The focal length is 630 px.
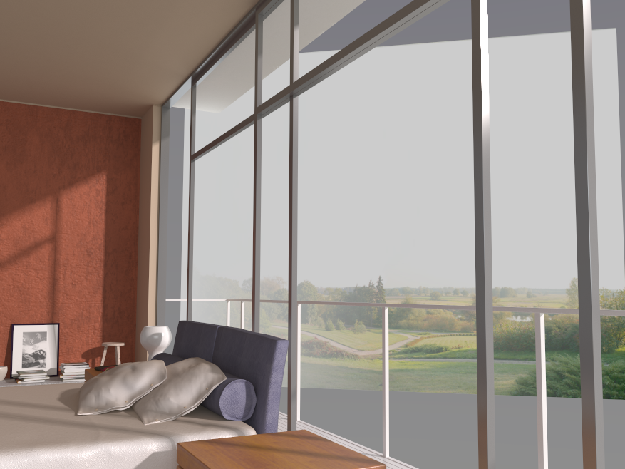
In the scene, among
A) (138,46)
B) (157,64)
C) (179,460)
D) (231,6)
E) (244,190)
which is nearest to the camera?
(179,460)

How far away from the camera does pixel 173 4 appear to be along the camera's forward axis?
4439 millimetres

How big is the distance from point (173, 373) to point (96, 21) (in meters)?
2.91

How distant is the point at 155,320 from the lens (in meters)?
6.60

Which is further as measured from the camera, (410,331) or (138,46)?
(410,331)

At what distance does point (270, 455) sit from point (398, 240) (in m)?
21.0

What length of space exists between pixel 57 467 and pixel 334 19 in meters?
3.56

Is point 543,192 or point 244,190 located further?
point 244,190

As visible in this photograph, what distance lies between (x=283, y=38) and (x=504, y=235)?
732 inches

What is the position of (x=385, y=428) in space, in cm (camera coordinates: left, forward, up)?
(-48, 415, -128)

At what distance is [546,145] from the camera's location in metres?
22.2

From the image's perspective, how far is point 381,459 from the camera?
4.09 m

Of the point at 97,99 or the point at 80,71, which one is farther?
the point at 97,99

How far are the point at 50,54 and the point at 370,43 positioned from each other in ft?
11.2

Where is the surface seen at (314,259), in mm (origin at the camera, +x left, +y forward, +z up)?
(-79, 23575, -945)

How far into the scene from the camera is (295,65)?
13.0 ft

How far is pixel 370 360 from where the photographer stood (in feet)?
74.8

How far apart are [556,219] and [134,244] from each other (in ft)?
59.3

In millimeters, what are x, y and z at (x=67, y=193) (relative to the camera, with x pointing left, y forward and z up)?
(2660, 6856, 444)

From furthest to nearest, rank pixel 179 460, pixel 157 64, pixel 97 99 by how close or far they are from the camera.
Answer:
pixel 97 99
pixel 157 64
pixel 179 460

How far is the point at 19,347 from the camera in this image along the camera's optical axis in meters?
6.47

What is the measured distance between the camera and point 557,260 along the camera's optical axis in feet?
71.4

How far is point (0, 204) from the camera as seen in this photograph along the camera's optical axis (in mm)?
6547
